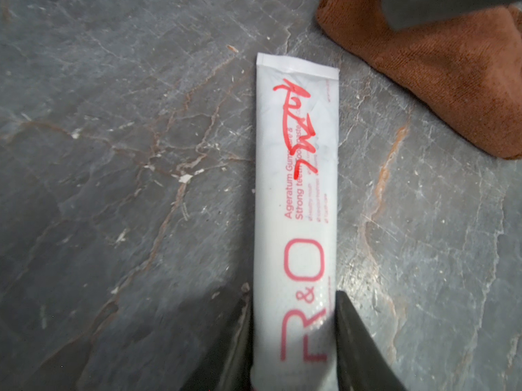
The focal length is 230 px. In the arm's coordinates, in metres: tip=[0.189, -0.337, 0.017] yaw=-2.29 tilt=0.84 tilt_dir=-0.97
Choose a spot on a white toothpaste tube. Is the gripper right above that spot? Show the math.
White toothpaste tube: at (294, 358)
Spot straight below the gripper: (288, 310)
Gap right in the picture ≈ -0.003 m
Gap up in the picture ≈ -0.010 m
Picture right, in the arm's axes = (cos(yaw), sin(yaw)) = (cos(-2.29), sin(-2.29)) = (-0.659, -0.752)
Picture up, in the arm's axes = (-sin(yaw), cos(yaw)) = (0.752, -0.659)
Move = gap right · picture right + gap up · picture up = -0.003 · (-0.659, -0.752) + (-0.010) · (0.752, -0.659) = (-0.006, 0.009) m
New position = tip + move = (0.189, -0.337) + (-0.006, 0.009) = (0.183, -0.328) m
Length of the move = √((-0.006)² + 0.009²) = 0.011 m
Lined up (within 0.02 m)? 0.011 < 0.02, so yes
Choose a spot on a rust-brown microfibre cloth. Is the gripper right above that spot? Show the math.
Rust-brown microfibre cloth: at (463, 60)
Spot straight below the gripper: (288, 310)
Gap right in the picture ≈ 0.096 m
Gap up in the picture ≈ 0.120 m
Picture right, in the arm's axes = (cos(yaw), sin(yaw)) = (cos(-2.29), sin(-2.29)) = (-0.659, -0.752)
Picture up, in the arm's axes = (-sin(yaw), cos(yaw)) = (0.752, -0.659)
Move = gap right · picture right + gap up · picture up = 0.096 · (-0.659, -0.752) + 0.120 · (0.752, -0.659) = (0.027, -0.151) m
New position = tip + move = (0.189, -0.337) + (0.027, -0.151) = (0.216, -0.488) m
Length of the move = √(0.027² + (-0.151)²) = 0.153 m
Lined up (within 0.02 m)? 0.153 ≥ 0.02, so no
